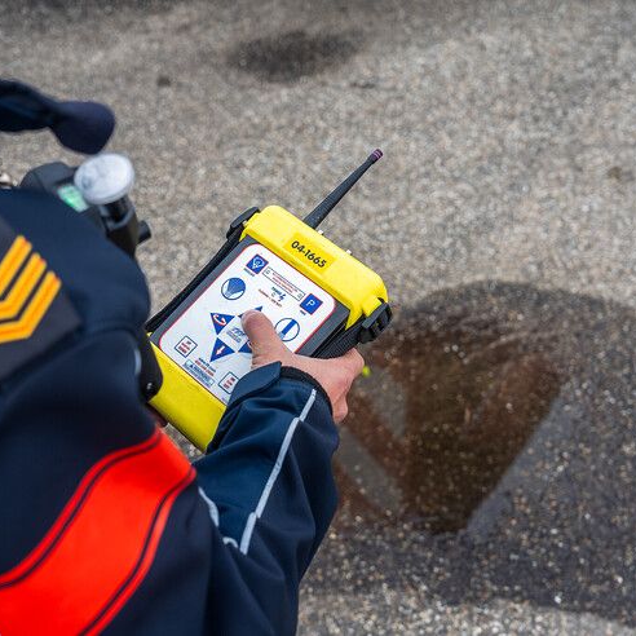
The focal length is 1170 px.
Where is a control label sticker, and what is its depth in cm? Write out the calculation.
Pixel: (228, 327)
Opposite edges: (176, 362), (305, 277)
Span in pixels = √((305 - 176)² + (362 - 277)²) = 154 px
True span ≈ 14.7 cm
Distance from the camera = focal length × true span / span in pixels = 1170 × 14.7 / 154 = 111.7 cm
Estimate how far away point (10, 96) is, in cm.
75.8
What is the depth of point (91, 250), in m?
0.746
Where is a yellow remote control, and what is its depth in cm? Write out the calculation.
Pixel: (272, 287)
Opposite edges: (150, 401), (380, 155)
Span in pixels = √((380 - 150)² + (401 - 155)²) = 337 px
True span ≈ 32.0 cm
Distance from the camera = focal length × true span / span in pixels = 1170 × 32.0 / 337 = 111.1 cm
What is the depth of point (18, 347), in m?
0.704
